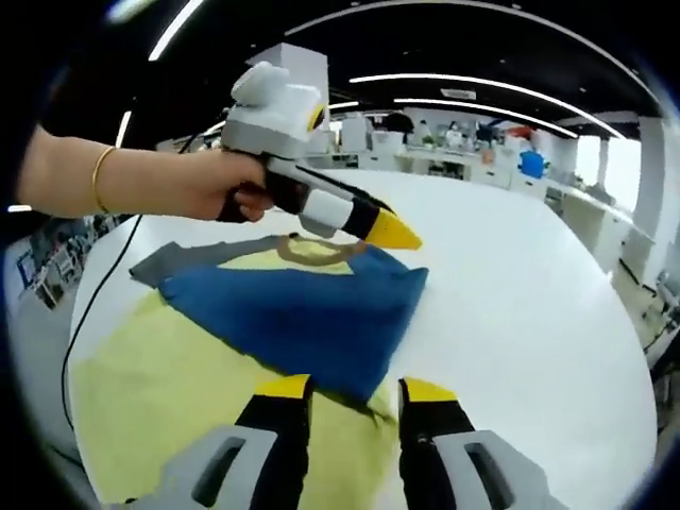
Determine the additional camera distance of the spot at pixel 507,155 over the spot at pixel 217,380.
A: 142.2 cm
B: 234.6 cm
A
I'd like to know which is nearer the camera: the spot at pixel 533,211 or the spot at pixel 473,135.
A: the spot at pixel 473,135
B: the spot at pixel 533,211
B
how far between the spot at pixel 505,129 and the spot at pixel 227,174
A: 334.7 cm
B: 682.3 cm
B
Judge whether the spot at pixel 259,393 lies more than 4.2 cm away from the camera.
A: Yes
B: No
A
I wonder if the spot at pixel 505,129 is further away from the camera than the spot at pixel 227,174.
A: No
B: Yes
B
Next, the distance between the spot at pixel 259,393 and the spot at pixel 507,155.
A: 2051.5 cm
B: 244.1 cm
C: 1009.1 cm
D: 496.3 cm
B
